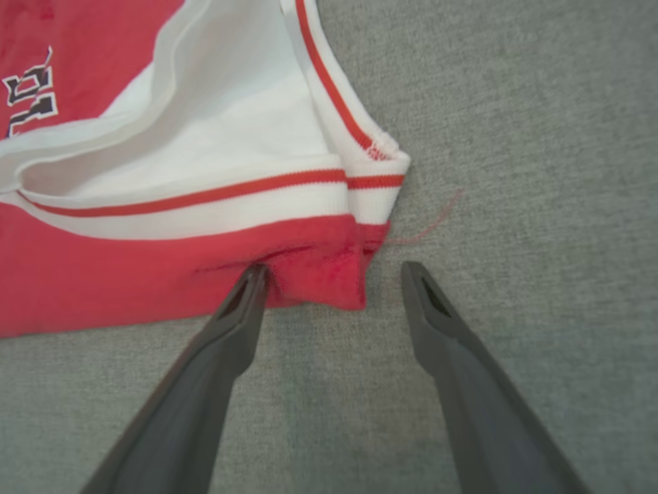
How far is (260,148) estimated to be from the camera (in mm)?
108

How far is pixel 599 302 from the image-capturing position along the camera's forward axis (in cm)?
8.3

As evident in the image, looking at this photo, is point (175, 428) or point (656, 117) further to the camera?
point (656, 117)

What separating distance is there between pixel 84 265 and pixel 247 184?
0.256 feet

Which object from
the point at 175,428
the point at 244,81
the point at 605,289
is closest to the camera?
the point at 175,428

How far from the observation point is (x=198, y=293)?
0.11m

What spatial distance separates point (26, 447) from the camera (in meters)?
0.14

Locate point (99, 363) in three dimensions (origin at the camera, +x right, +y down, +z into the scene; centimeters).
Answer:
(-9.2, 4.7, 13.1)

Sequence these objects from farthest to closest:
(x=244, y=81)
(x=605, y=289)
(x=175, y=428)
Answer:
(x=244, y=81) → (x=605, y=289) → (x=175, y=428)

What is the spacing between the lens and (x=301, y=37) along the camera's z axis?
12.1 centimetres

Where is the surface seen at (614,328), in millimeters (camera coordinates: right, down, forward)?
(69, 20, 81)

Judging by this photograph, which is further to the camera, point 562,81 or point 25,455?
point 25,455

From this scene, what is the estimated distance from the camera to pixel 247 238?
4.06 inches

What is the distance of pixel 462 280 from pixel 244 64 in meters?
0.10

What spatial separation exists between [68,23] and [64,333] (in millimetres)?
158

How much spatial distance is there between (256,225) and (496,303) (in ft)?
0.23

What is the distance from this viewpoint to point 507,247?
0.300ft

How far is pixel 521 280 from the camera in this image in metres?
0.09

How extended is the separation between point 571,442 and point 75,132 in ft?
0.58

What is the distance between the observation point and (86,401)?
13.2cm

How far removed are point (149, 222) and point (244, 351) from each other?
6.4 cm

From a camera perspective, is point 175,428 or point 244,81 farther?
point 244,81

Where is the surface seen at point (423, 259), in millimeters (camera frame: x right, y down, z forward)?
(27, 3, 97)
